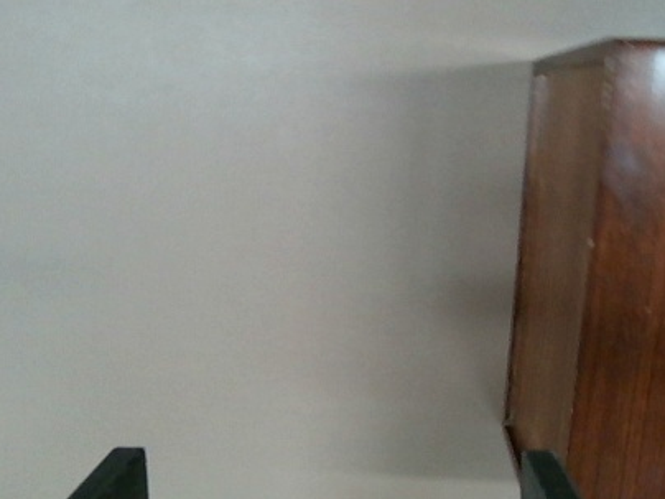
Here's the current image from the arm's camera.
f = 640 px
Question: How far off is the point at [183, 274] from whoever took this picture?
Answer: 62.0 centimetres

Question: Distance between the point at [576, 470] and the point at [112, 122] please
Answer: 48.1 centimetres

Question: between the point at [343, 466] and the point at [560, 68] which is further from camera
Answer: the point at [343, 466]

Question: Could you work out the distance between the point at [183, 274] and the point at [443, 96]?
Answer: 29.4 centimetres

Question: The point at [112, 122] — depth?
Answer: 59.5 centimetres

